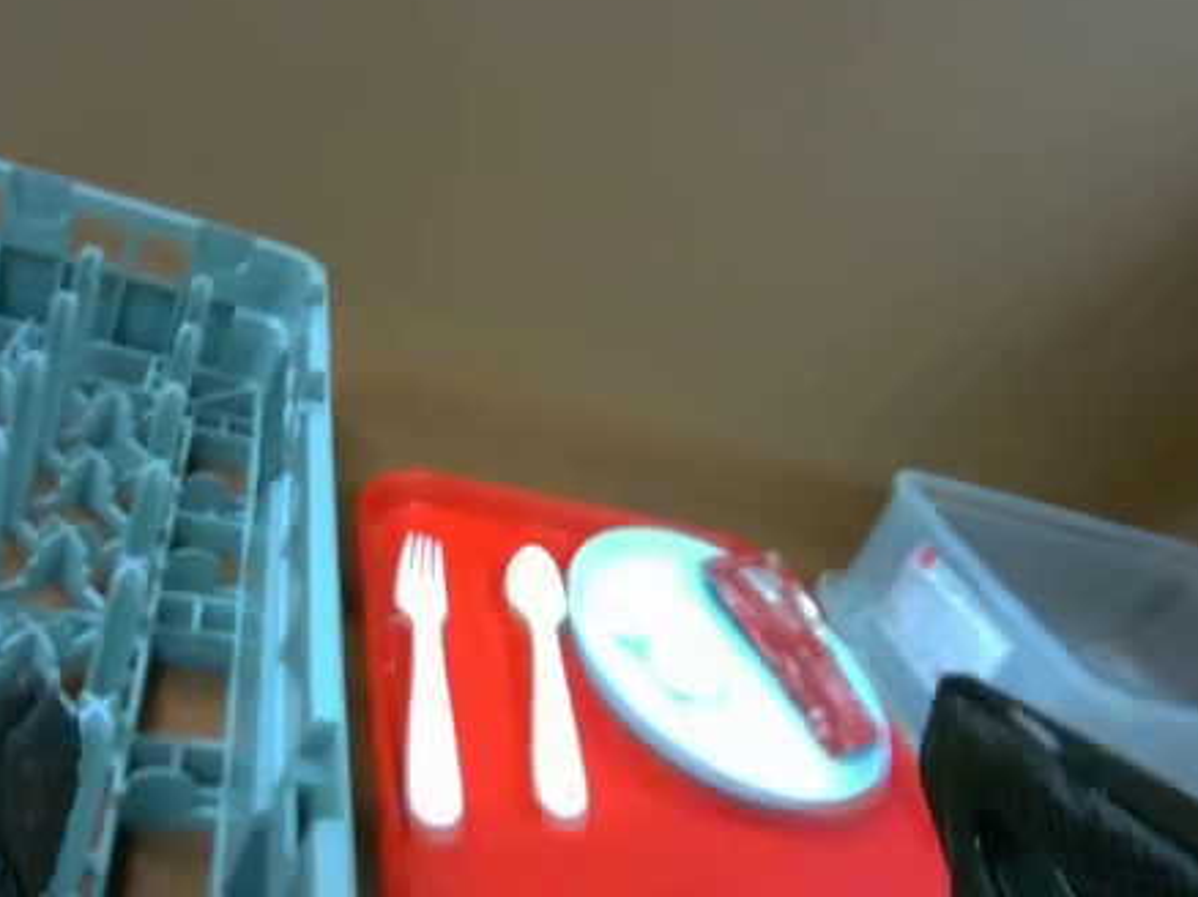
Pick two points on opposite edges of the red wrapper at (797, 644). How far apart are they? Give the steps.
Actual span ≈ 12.8 cm
Edges: (735, 557), (868, 744)
Span in pixels = √((868 - 735)² + (744 - 557)²) = 229 px
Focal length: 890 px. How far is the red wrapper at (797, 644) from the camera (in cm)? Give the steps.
Depth = focal length · actual span / span in pixels = 890 · 12.8 / 229 = 49.7 cm
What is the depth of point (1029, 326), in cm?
74.3
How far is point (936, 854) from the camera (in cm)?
42.6
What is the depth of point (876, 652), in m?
0.537
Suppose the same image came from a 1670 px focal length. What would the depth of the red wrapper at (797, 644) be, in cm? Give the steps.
Depth = focal length · actual span / span in pixels = 1670 · 12.8 / 229 = 93.3 cm
